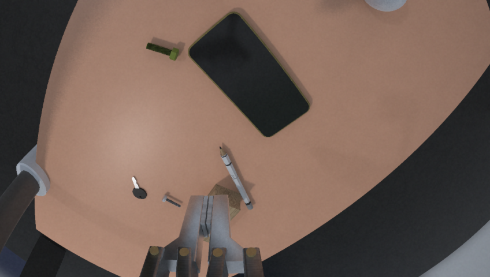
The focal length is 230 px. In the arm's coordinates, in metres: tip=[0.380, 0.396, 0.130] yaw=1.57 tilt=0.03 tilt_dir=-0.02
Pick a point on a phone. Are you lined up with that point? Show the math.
Phone: pixel (249, 74)
Where the gripper would land: (222, 99)
Gap right in the picture ≈ 0.033 m
Gap up in the picture ≈ 0.032 m
Picture right, in the arm's axes = (cos(yaw), sin(yaw)) = (cos(1.57), sin(1.57)) = (0.001, 1.000)
Picture up, in the arm's axes = (-sin(yaw), cos(yaw)) = (-1.000, 0.001)
Move = gap right * picture right + gap up * picture up = 0.033 * (0.001, 1.000) + 0.032 * (-1.000, 0.001) = (-0.032, 0.033) m
New position = tip + move = (0.380, 0.396) + (-0.032, 0.033) = (0.348, 0.429) m
Distance to move = sqrt((-0.032)^2 + 0.033^2) = 0.046 m
Lined up (within 0.02 m)? 0.046 >= 0.02, so no
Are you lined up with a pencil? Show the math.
Pencil: pixel (236, 178)
Where the gripper would land: (222, 99)
Gap right in the picture ≈ 0.010 m
Gap up in the picture ≈ -0.119 m
Picture right, in the arm's axes = (cos(yaw), sin(yaw)) = (cos(1.57), sin(1.57)) = (0.001, 1.000)
Picture up, in the arm's axes = (-sin(yaw), cos(yaw)) = (-1.000, 0.001)
Move = gap right * picture right + gap up * picture up = 0.010 * (0.001, 1.000) + (-0.119) * (-1.000, 0.001) = (0.119, 0.010) m
New position = tip + move = (0.380, 0.396) + (0.119, 0.010) = (0.499, 0.406) m
Distance to move = sqrt(0.119^2 + 0.010^2) = 0.119 m
Lined up (within 0.02 m)? 0.119 >= 0.02, so no
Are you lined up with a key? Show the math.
Key: pixel (138, 190)
Where the gripper would land: (222, 99)
Gap right in the picture ≈ -0.155 m
Gap up in the picture ≈ -0.149 m
Picture right, in the arm's axes = (cos(yaw), sin(yaw)) = (cos(1.57), sin(1.57)) = (0.001, 1.000)
Picture up, in the arm's axes = (-sin(yaw), cos(yaw)) = (-1.000, 0.001)
Move = gap right * picture right + gap up * picture up = -0.155 * (0.001, 1.000) + (-0.149) * (-1.000, 0.001) = (0.149, -0.155) m
New position = tip + move = (0.380, 0.396) + (0.149, -0.155) = (0.529, 0.241) m
Distance to move = sqrt(0.149^2 + (-0.155)^2) = 0.215 m
Lined up (within 0.02 m)? 0.215 >= 0.02, so no
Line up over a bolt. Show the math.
Bolt: pixel (164, 51)
Where the gripper would land: (222, 99)
Gap right in the picture ≈ -0.060 m
Gap up in the picture ≈ 0.067 m
Picture right, in the arm's axes = (cos(yaw), sin(yaw)) = (cos(1.57), sin(1.57)) = (0.001, 1.000)
Picture up, in the arm's axes = (-sin(yaw), cos(yaw)) = (-1.000, 0.001)
Move = gap right * picture right + gap up * picture up = -0.060 * (0.001, 1.000) + 0.067 * (-1.000, 0.001) = (-0.067, -0.060) m
New position = tip + move = (0.380, 0.396) + (-0.067, -0.060) = (0.313, 0.336) m
Distance to move = sqrt((-0.067)^2 + (-0.060)^2) = 0.090 m
Lined up to begin with (within 0.02 m)? 0.090 >= 0.02, so no
